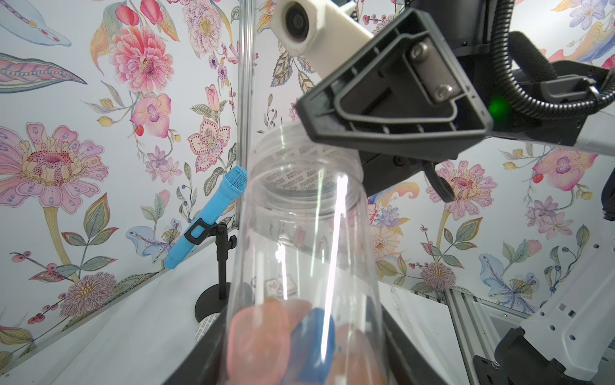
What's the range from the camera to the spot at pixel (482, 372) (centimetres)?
around 41.5 centimetres
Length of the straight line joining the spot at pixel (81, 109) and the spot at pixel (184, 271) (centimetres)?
around 40.0 centimetres
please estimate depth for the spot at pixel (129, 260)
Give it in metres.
around 0.515 metres
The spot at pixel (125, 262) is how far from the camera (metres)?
around 0.505 metres
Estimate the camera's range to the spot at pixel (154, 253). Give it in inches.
around 22.6 inches
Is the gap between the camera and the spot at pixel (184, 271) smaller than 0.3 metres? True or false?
false
